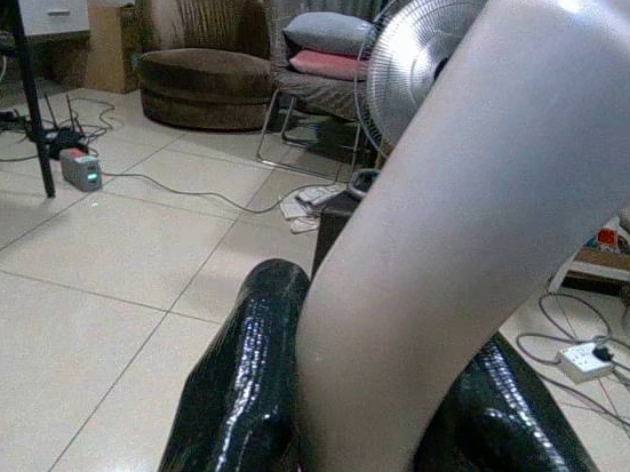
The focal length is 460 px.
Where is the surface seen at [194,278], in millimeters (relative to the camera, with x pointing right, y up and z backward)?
(-299, -106, -1147)

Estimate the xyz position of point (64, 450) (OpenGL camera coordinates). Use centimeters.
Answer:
(-41.0, -35.2, -74.5)

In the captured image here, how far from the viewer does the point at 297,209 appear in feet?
4.935

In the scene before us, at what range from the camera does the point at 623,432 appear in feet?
2.994

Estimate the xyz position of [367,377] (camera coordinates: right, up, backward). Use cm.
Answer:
(0.7, -1.8, -6.0)

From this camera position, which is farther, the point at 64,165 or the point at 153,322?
the point at 64,165

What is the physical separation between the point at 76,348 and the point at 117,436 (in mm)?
229

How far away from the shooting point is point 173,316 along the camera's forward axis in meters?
1.022

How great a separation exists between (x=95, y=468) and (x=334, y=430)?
2.713 ft

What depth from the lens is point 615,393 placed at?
999mm

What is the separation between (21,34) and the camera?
116.1 cm

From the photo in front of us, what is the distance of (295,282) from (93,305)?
1070mm

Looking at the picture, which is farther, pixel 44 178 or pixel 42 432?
pixel 44 178

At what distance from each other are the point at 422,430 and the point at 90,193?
1.568 meters

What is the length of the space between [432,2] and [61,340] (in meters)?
1.016

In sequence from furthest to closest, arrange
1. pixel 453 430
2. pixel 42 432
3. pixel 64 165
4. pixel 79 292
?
pixel 64 165
pixel 79 292
pixel 42 432
pixel 453 430

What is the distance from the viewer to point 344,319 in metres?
0.060

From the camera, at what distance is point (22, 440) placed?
2.452ft

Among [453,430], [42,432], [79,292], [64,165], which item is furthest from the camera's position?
[64,165]

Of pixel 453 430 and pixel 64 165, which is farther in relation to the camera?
pixel 64 165

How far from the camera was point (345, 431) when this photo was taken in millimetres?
64

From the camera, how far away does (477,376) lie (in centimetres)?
6.1
